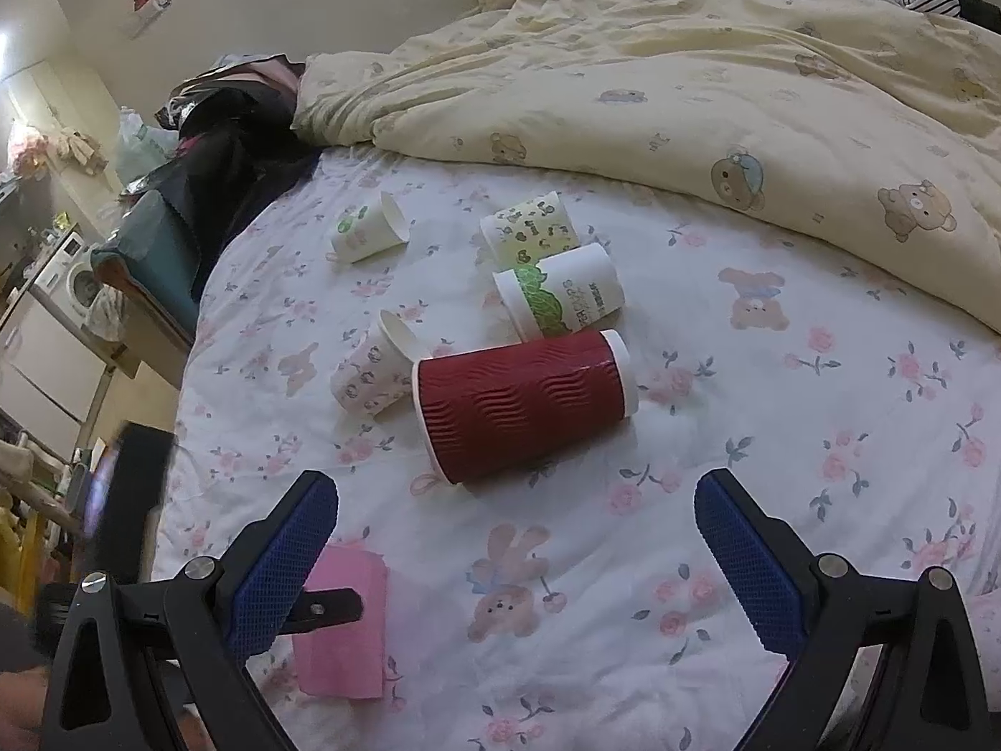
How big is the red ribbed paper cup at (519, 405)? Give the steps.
Physical size ≈ 12.8 cm
Opposite edges: (421, 425), (635, 382)
Size in the image = √((635 - 421)² + (425 - 382)²) = 218 px
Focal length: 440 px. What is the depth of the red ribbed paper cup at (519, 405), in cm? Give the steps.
Depth = focal length · physical size / size in the image = 440 · 12.8 / 218 = 25.8 cm
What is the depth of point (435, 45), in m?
1.018
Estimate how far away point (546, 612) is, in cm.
22.0
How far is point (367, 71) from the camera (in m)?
0.957
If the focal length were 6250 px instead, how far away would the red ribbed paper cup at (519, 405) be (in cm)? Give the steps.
Depth = focal length · physical size / size in the image = 6250 · 12.8 / 218 = 367.0 cm
